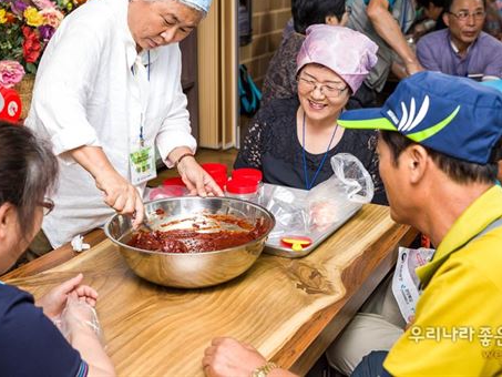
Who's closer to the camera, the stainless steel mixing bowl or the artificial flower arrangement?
The stainless steel mixing bowl
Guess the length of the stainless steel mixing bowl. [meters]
0.30 meters
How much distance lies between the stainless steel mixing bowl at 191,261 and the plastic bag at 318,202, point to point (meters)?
0.57 meters
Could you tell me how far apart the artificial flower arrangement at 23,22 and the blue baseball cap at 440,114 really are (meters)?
1.63 meters
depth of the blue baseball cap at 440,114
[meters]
1.60 meters
